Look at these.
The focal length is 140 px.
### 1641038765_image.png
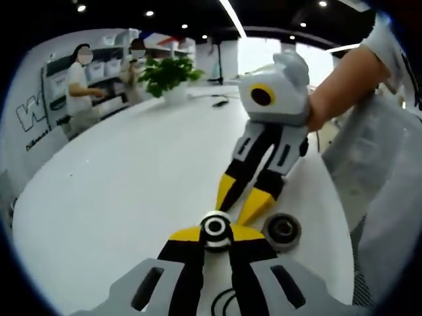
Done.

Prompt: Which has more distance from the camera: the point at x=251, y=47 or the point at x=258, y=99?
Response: point at x=251, y=47

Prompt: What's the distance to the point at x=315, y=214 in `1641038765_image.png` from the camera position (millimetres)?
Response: 137

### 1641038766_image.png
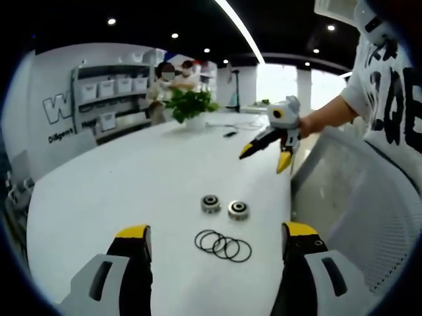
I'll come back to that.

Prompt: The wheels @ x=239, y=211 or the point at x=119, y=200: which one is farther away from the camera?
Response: point at x=119, y=200

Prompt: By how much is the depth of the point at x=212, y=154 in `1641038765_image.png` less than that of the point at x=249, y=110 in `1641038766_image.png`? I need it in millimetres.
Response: 2719

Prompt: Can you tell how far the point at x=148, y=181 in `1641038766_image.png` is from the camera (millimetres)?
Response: 382

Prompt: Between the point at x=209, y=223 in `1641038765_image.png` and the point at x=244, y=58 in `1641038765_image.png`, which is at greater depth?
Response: point at x=244, y=58 in `1641038765_image.png`

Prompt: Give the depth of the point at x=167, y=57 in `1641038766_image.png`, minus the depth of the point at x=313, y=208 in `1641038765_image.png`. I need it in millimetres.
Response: 2637

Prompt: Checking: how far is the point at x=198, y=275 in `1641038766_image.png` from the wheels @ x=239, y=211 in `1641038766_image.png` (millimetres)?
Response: 139

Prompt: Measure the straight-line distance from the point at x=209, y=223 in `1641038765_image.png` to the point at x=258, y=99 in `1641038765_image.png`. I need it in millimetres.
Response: 137

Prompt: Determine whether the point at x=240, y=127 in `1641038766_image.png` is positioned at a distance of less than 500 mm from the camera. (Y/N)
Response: N

